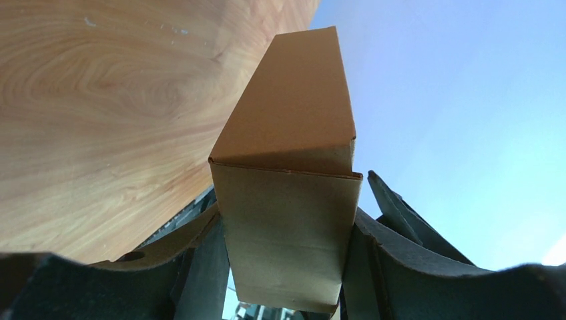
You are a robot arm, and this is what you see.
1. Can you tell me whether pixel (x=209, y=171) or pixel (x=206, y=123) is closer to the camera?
pixel (x=206, y=123)
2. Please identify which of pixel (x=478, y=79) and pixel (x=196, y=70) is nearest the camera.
pixel (x=196, y=70)
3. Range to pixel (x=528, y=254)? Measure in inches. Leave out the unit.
33.8
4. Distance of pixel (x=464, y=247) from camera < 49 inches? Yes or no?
yes
